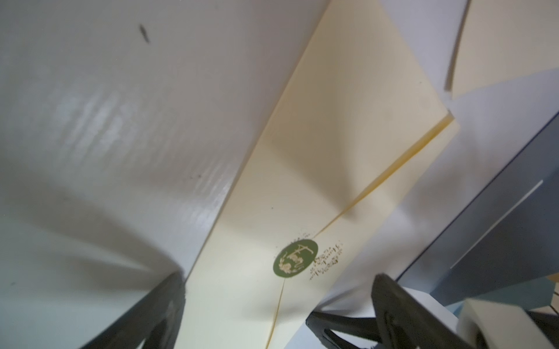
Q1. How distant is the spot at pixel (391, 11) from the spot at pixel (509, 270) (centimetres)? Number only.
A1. 30.0

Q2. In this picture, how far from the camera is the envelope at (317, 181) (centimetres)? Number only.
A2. 10.6

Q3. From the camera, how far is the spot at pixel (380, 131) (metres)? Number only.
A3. 0.104

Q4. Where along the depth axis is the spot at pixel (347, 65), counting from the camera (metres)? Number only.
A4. 0.079

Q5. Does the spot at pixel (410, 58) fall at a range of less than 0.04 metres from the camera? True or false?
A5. false

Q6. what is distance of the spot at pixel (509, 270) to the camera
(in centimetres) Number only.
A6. 21.5

